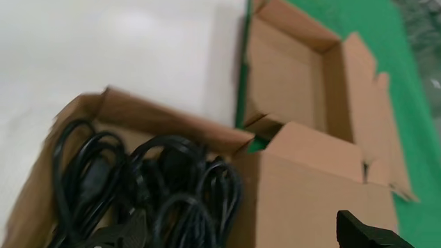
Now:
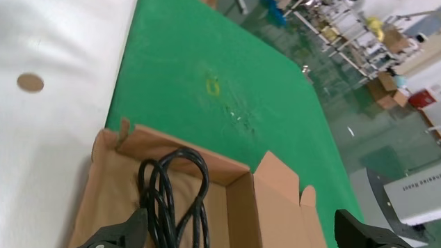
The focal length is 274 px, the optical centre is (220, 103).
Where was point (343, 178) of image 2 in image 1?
[416, 82]
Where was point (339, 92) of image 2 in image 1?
[428, 45]
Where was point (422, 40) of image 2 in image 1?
out of view
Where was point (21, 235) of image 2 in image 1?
[218, 43]
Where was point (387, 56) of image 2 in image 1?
out of view
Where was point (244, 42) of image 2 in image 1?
out of view
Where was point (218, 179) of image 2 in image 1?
[316, 46]
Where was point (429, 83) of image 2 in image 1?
out of view
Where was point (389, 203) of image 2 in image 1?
out of view
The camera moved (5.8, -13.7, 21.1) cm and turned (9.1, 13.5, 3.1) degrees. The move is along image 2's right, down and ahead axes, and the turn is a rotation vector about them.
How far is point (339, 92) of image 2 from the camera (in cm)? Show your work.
Match in image 1: (428, 45)
Lens distortion: small
With the camera's turn undone = (428, 45) rotated by (-9.1, -13.5, -3.1) degrees = (336, 86)
Disparity in y = 86 - 92 = -6 px, too small to triangulate
Depth by eye ~ 380.7 cm
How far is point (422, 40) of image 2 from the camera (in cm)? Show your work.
Match in image 1: out of view, so can't triangulate
Depth by eye ~ 474.4 cm
